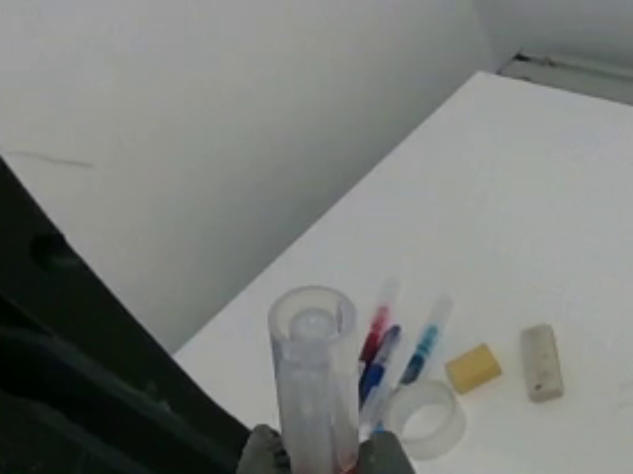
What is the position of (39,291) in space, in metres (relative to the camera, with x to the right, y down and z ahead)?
(-0.048, 0.010, 0.155)

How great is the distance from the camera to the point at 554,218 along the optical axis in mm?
656

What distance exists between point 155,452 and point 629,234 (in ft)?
1.694

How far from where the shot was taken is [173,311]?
851 millimetres

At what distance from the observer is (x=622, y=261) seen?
1.945 feet

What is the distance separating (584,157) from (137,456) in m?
0.595

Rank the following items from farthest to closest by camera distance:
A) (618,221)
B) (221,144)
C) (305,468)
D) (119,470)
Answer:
(221,144), (618,221), (119,470), (305,468)

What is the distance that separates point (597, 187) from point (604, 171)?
0.055ft

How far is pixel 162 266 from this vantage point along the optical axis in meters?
0.830

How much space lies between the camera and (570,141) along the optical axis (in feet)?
2.333

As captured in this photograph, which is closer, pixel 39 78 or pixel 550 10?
pixel 39 78

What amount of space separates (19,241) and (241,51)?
674 millimetres

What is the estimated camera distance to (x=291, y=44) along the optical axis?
0.837 meters

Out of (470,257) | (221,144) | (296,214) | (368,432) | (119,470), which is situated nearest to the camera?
(119,470)

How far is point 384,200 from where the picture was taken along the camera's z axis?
768 mm

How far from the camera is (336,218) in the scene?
784 mm

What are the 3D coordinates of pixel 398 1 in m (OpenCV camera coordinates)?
(0.080, -0.228, 0.887)

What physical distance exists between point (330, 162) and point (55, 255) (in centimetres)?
74.5

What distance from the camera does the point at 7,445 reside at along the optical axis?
0.142 metres

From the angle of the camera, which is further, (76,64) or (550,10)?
(550,10)

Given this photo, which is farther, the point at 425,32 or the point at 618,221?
the point at 425,32

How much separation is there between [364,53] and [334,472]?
0.788 meters

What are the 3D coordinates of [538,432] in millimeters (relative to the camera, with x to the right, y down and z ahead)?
(134, 118, 528)
